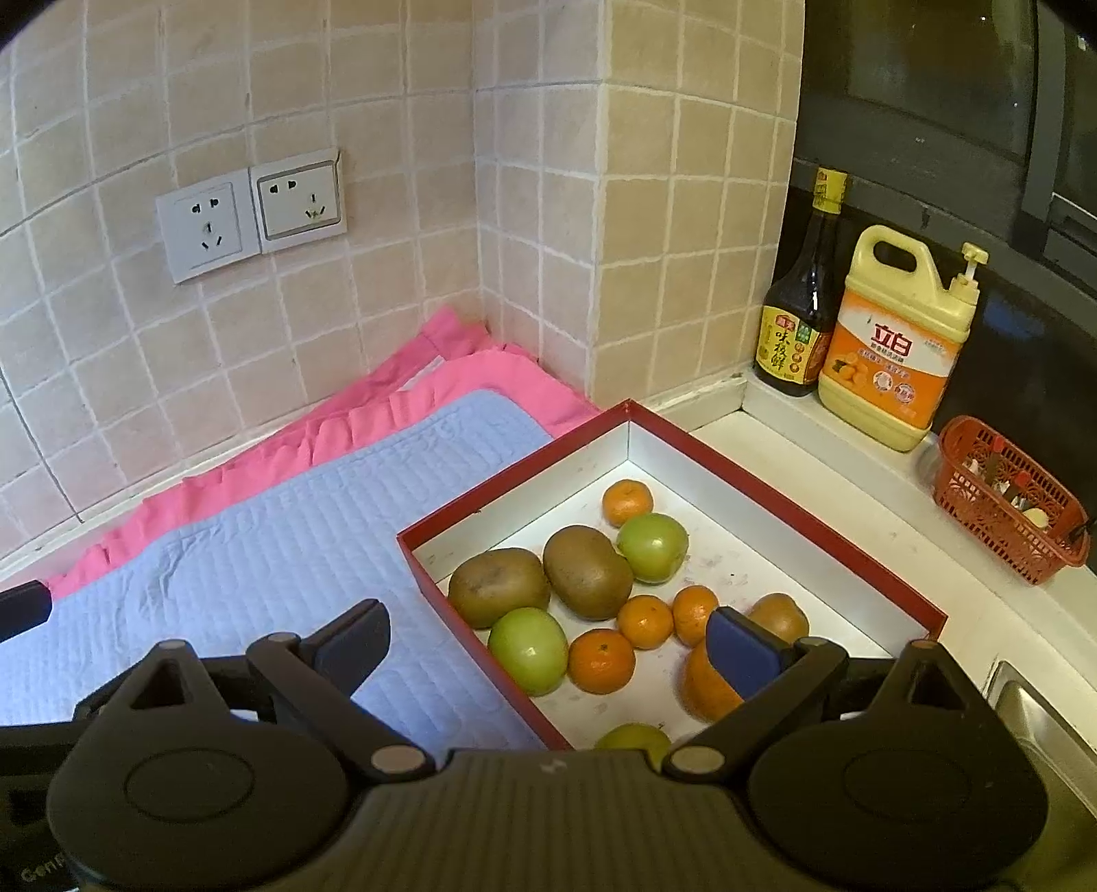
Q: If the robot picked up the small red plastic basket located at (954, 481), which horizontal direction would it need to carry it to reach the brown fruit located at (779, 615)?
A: Left
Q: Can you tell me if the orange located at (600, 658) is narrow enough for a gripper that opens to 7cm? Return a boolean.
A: True
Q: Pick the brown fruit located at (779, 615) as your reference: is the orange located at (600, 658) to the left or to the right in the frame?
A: Left
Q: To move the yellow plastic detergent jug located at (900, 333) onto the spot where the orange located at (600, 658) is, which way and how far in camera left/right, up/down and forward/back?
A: Left by 32.7cm, down by 26.1cm, back by 12.1cm
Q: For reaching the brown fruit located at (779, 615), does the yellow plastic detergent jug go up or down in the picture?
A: Down
